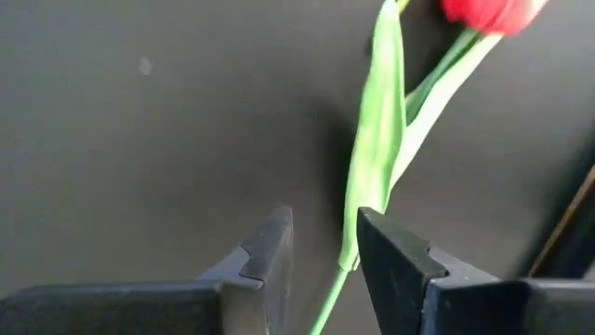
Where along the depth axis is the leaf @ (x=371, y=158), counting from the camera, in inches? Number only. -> 4.4
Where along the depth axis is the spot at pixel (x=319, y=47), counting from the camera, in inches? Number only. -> 4.3
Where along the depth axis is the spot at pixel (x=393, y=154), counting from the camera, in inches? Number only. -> 4.4
